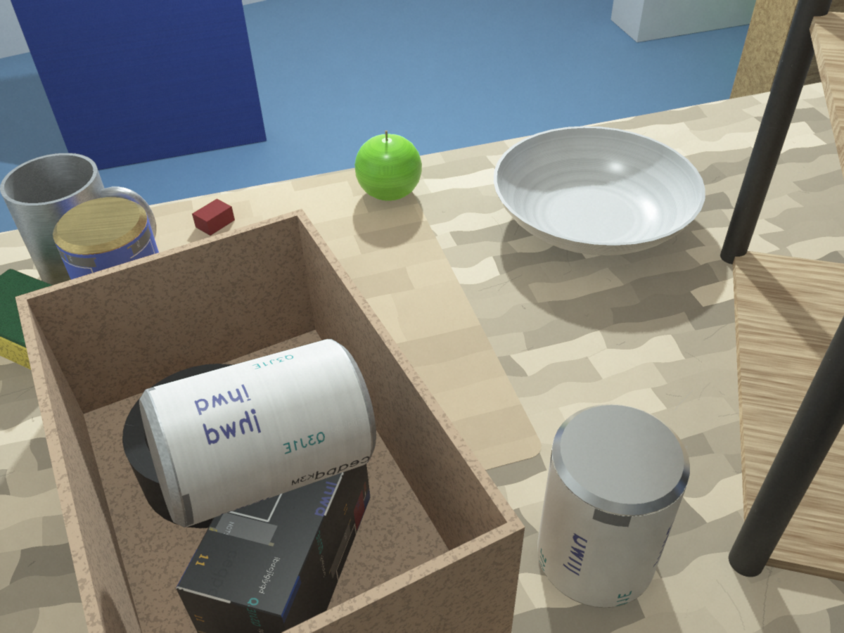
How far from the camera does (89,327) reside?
1.806 ft

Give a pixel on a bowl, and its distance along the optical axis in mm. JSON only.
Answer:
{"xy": [598, 189], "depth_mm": 790}

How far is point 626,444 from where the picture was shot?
434mm

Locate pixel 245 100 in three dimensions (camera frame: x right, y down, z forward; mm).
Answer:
(-488, -599, 2191)

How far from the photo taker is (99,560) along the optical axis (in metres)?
0.414

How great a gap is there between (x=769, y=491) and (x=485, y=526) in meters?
0.161

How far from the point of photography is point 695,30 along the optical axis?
2.740 meters

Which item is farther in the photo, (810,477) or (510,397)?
(510,397)

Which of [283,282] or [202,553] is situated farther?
[283,282]

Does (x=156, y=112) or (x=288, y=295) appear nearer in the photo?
(x=288, y=295)

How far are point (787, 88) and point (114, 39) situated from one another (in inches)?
71.49

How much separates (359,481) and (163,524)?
0.139 metres

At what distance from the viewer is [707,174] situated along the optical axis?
813 millimetres

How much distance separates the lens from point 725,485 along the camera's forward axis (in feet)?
1.778

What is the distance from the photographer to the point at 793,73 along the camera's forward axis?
0.583m

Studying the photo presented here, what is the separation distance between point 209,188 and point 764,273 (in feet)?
5.612

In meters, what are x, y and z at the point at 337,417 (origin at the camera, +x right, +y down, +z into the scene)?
(-0.044, 0.052, 0.411)

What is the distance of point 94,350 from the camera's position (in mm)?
564
